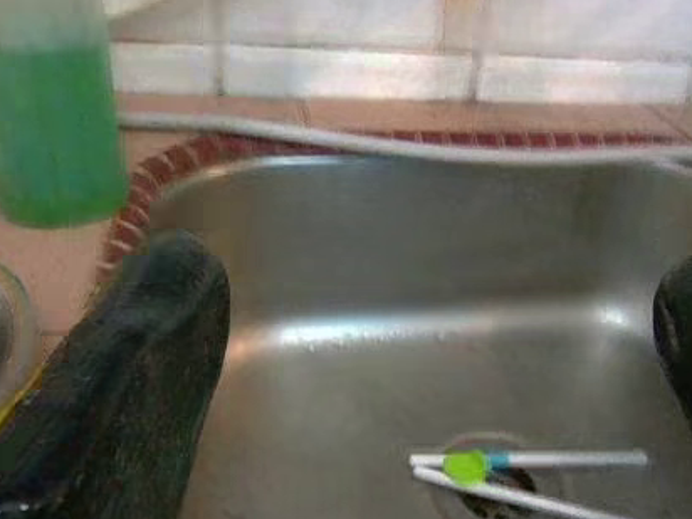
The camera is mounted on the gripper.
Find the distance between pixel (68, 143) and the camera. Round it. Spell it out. Thirty-one centimetres.
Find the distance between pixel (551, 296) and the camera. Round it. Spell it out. Fifty-three centimetres.
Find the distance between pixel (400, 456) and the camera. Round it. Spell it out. Forty-three centimetres.
